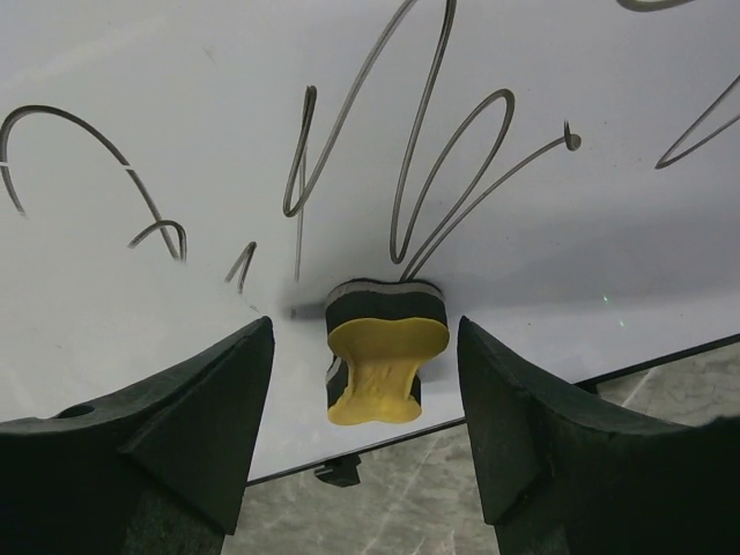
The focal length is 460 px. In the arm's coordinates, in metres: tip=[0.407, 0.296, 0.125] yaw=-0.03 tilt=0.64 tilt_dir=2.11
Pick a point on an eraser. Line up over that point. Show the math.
Eraser: pixel (382, 359)
Spot straight below the gripper: (363, 331)
Gap right in the picture ~ 0.005 m
Gap up in the picture ~ -0.012 m
Picture right, in the arm's axes = (cos(yaw), sin(yaw)) = (cos(-0.03), sin(-0.03)) = (1.000, -0.030)
Picture up, in the arm's axes = (-sin(yaw), cos(yaw)) = (0.030, 1.000)
Move = gap right * picture right + gap up * picture up = 0.005 * (1.000, -0.030) + (-0.012) * (0.030, 1.000) = (0.005, -0.012) m
Target = tip + move = (0.407, 0.296) + (0.005, -0.012) = (0.412, 0.284) m
Length of the move = sqrt(0.005**2 + (-0.012)**2) = 0.013 m
Lined up to begin with (within 0.02 m)? 0.013 < 0.02, so yes
